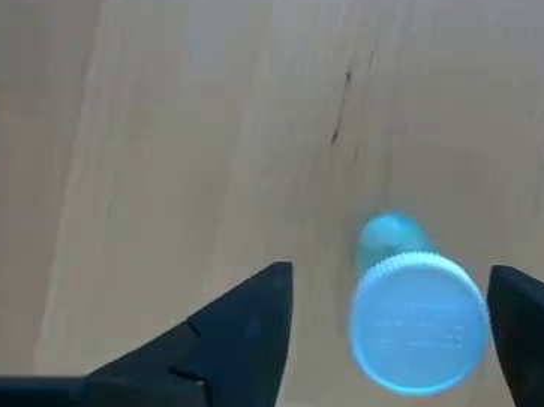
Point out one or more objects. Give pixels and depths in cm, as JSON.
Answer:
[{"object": "small green bottle", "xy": [412, 311], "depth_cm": 8.4}]

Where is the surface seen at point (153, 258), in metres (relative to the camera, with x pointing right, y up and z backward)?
(-0.035, -0.017, -0.156)

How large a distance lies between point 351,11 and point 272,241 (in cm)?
7.1

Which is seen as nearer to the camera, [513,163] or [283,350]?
[283,350]

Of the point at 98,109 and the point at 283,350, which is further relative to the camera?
the point at 98,109

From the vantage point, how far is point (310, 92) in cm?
14.0

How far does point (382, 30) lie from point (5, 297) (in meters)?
0.142

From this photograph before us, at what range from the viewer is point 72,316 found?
0.163 meters

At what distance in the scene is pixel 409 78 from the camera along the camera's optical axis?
0.441ft

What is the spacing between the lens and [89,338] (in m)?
0.164

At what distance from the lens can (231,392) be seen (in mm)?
69

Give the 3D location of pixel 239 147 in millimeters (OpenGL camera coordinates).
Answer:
(-9, 16, -146)

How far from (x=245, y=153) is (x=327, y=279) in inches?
1.78

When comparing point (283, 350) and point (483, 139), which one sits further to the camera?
point (483, 139)

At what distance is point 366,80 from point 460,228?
2.05 inches

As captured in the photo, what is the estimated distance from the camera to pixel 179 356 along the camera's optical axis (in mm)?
67

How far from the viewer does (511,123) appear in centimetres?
13.1

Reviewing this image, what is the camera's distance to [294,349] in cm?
15.4
